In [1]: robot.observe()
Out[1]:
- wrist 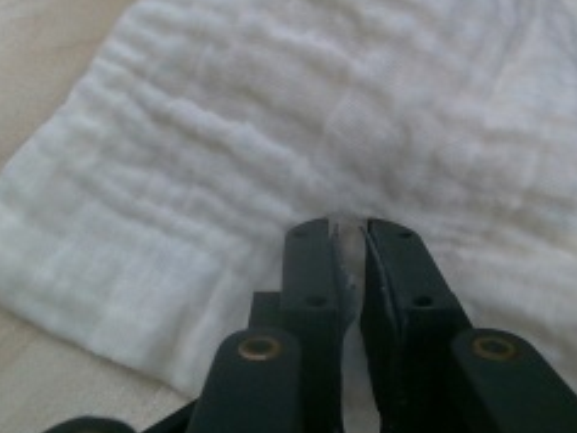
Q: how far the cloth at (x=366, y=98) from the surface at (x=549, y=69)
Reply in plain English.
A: The Euclidean distance from the cloth at (x=366, y=98) to the surface at (x=549, y=69) measures 63mm.
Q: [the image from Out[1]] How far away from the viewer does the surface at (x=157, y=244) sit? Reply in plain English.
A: The z-distance from the camera to the surface at (x=157, y=244) is 110mm.
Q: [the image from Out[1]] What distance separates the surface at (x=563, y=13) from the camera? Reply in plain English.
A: The camera is separated from the surface at (x=563, y=13) by 169mm.
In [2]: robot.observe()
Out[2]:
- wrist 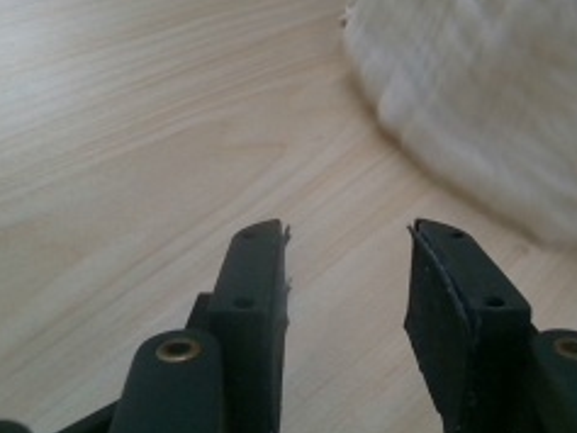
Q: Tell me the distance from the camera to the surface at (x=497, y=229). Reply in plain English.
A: Seen from the camera, the surface at (x=497, y=229) lies at a depth of 192mm.
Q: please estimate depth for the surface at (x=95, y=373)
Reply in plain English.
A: The estimated depth of the surface at (x=95, y=373) from the camera is 135mm.
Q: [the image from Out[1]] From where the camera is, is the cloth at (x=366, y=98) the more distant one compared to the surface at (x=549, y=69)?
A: No
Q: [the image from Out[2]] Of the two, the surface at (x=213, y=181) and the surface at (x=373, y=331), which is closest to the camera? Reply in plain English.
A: Between the surface at (x=213, y=181) and the surface at (x=373, y=331), the one closer to the camera is the surface at (x=373, y=331).
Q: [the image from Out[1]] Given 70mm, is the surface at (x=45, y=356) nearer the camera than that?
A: No
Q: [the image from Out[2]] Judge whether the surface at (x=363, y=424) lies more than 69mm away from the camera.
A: Yes
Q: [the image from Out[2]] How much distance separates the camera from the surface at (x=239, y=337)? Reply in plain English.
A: The distance from the camera to the surface at (x=239, y=337) comes out to 76mm.
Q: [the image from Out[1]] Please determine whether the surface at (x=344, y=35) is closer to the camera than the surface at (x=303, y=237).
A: No
